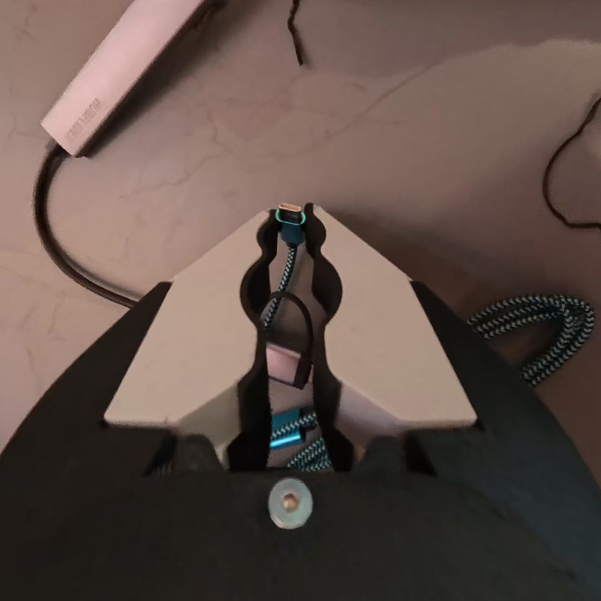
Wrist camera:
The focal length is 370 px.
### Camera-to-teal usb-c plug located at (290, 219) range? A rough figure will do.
14cm.

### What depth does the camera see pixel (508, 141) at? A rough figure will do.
15cm.

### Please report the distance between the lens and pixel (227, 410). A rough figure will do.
7cm.

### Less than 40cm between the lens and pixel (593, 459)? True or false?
True.

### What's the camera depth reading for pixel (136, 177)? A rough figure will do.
17cm.

